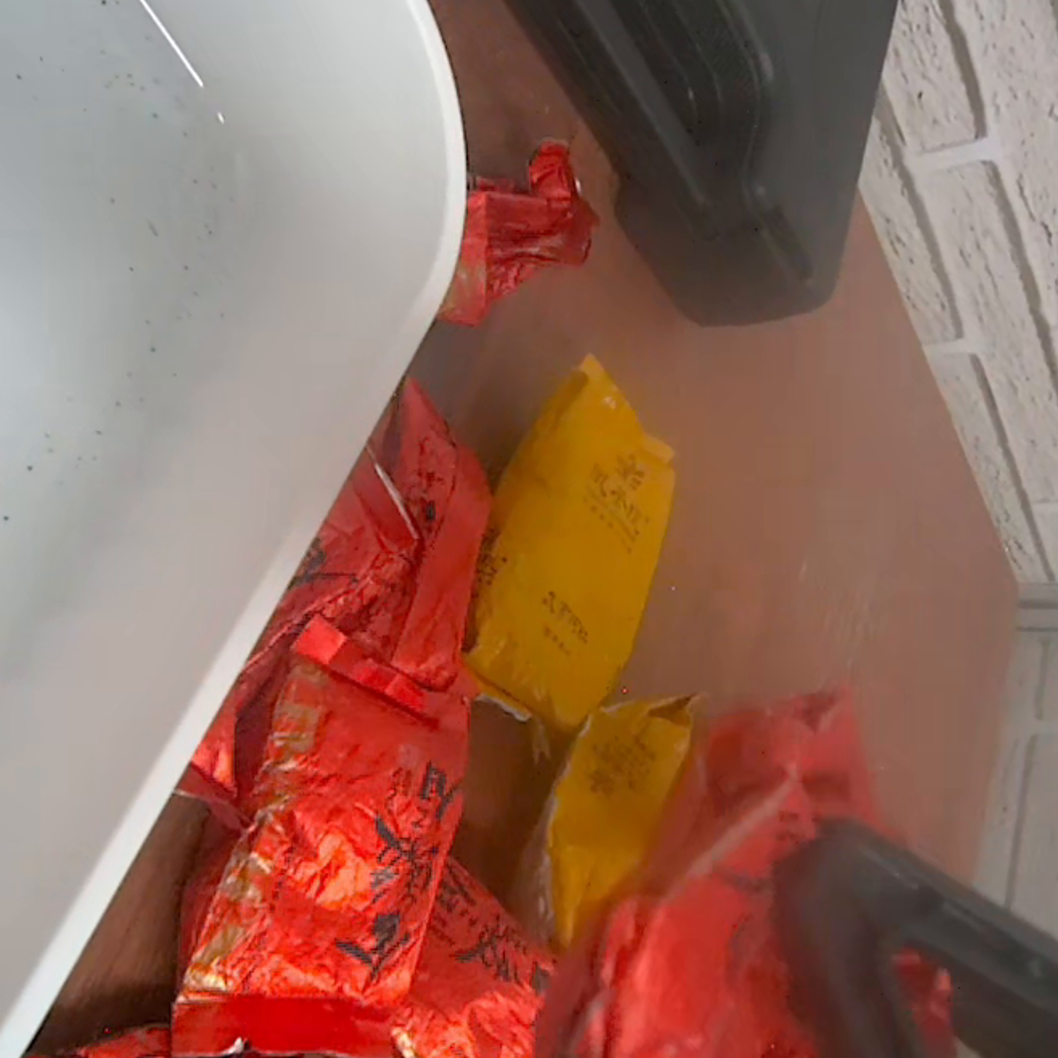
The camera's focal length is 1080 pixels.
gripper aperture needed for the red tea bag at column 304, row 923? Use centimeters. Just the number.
5.0
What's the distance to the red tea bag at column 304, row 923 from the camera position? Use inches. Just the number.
10.1
